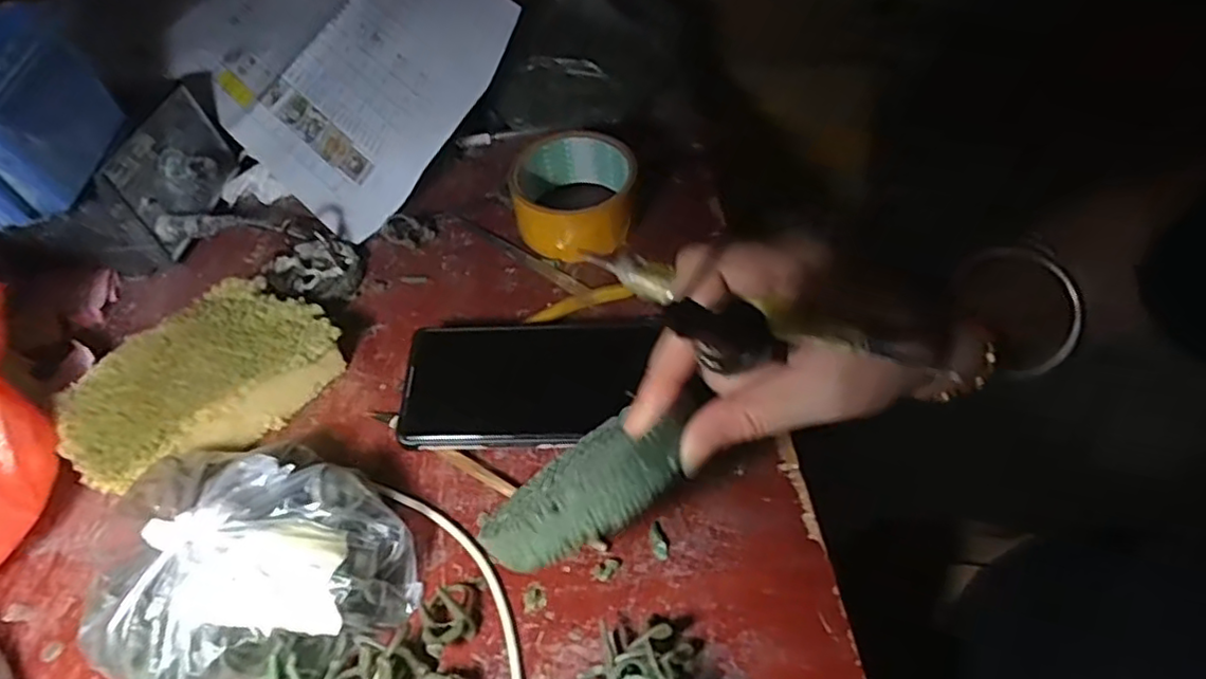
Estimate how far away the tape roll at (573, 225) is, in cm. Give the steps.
Opposite edges: (573, 130), (573, 263)
True size: about 9.4 cm
Size in pixels = 263 - 130 = 133 px
Focal length: about 670 px
Distance = focal length * true size / size in pixels = 670 * 9.4 / 133 = 47.4 cm
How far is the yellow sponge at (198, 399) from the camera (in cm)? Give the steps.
Opposite edges: (71, 461), (324, 310)
True size: about 17.2 cm
Size in pixels = sqrt((324 - 71)^2 + (461 - 310)^2) = 295 px
Distance = focal length * true size / size in pixels = 670 * 17.2 / 295 = 39.1 cm
